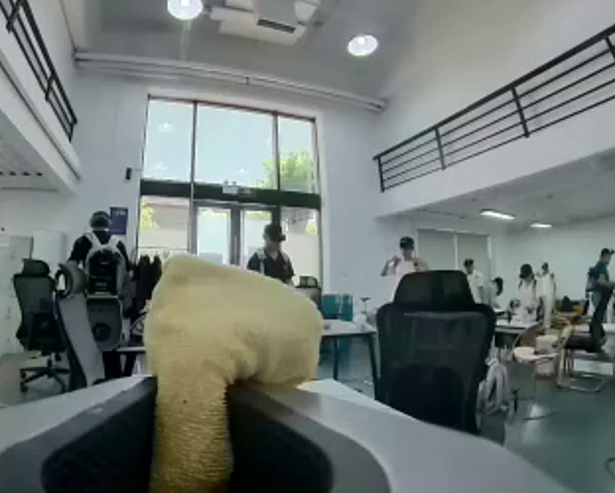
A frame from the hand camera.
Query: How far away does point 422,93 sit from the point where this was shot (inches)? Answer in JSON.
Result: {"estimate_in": 201.1}
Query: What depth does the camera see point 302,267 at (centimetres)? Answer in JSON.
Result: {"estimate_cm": 557.0}
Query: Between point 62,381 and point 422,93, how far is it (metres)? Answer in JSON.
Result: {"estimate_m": 6.535}
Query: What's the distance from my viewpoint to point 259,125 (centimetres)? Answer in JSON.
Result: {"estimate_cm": 549.4}
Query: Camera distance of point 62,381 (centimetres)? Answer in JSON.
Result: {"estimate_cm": 186.6}
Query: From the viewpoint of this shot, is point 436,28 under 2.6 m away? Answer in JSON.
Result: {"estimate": false}
